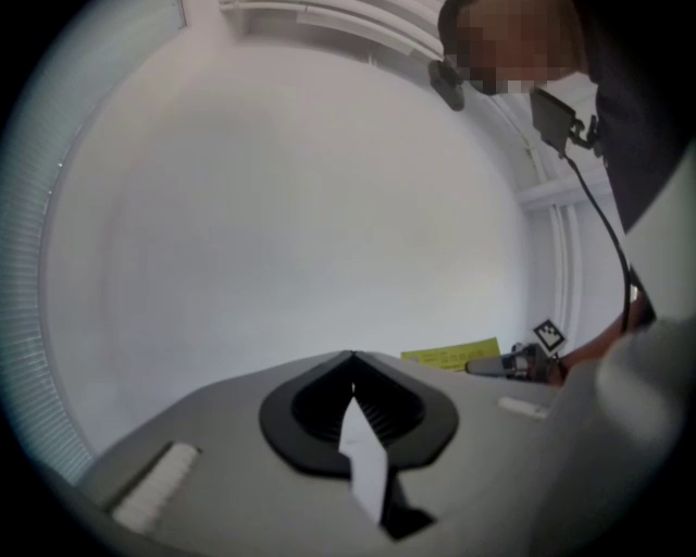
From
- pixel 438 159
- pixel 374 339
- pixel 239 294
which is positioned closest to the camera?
pixel 239 294

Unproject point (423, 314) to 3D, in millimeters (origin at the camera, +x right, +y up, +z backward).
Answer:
(308, -159, -638)

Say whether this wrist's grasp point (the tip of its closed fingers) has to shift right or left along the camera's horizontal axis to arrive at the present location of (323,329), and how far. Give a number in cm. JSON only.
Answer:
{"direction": "left", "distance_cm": 9.1}

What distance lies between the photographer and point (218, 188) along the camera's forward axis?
399mm

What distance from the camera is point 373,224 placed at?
0.570 metres

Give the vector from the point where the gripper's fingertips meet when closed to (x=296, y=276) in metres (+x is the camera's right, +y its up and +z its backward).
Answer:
(-0.169, 0.053, -0.377)

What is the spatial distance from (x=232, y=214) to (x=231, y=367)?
1.546 feet

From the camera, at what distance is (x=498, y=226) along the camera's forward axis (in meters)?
0.869

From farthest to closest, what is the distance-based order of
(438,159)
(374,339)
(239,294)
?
1. (438,159)
2. (374,339)
3. (239,294)

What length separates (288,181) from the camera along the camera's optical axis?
0.477 meters

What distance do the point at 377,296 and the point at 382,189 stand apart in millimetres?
407

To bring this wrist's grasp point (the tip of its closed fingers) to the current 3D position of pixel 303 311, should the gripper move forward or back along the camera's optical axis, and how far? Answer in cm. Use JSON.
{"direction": "forward", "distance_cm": 38.4}

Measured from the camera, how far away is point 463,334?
2.380ft

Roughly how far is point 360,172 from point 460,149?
812 millimetres

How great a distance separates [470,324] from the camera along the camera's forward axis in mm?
743

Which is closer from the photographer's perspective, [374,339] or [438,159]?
[374,339]

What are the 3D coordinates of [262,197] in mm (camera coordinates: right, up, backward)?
(-270, 248, -450)

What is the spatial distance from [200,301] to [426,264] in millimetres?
813

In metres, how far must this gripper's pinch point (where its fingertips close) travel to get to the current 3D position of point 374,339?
0.502

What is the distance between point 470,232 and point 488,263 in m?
0.250

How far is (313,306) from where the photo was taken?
50.4 cm

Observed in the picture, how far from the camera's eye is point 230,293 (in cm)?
41.9

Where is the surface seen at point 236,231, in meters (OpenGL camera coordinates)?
(-0.335, 0.136, -0.425)

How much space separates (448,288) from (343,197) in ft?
1.962

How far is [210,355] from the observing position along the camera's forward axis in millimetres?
388

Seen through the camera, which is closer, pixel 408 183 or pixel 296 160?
pixel 296 160

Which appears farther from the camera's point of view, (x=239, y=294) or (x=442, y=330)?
(x=442, y=330)
